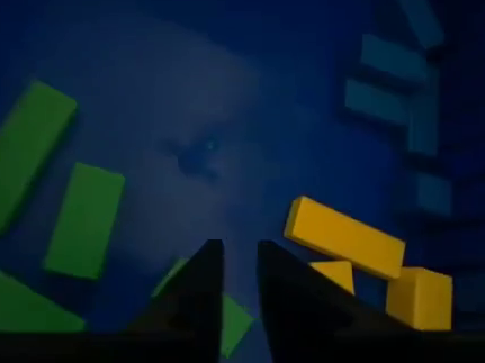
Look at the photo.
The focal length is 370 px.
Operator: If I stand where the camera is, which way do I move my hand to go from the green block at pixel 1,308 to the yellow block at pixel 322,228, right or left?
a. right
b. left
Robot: a. right
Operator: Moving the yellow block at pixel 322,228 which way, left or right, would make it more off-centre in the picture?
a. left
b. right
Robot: b. right
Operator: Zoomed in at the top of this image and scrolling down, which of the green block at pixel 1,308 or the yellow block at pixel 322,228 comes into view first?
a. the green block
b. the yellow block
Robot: b. the yellow block
